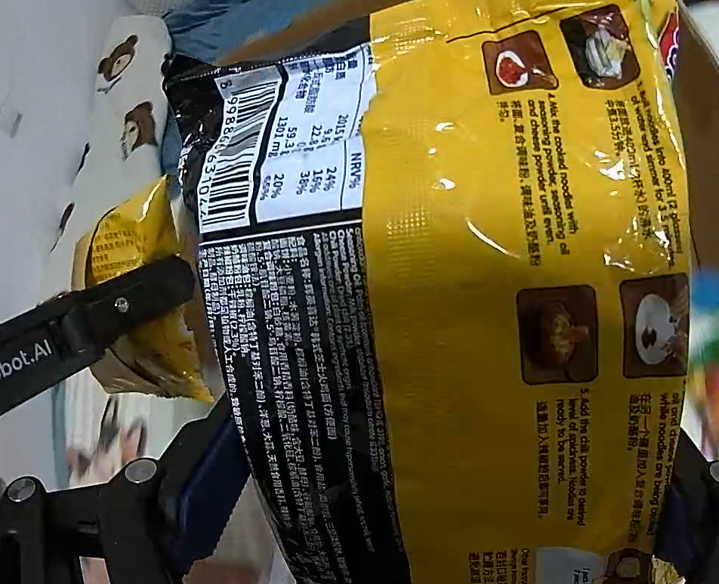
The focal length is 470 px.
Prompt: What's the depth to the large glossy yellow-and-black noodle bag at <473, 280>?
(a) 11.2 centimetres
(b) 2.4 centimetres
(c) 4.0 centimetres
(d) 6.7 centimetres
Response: (d)

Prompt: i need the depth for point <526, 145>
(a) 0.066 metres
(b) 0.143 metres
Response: (a)

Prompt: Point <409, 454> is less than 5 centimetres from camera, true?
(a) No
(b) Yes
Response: (a)

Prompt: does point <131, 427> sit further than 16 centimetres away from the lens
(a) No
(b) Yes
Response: (b)

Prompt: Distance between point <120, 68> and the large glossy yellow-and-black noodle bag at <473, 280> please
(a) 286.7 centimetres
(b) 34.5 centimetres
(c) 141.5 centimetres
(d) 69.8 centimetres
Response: (c)

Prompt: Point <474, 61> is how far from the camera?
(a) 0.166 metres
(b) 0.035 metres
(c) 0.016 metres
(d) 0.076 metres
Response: (d)

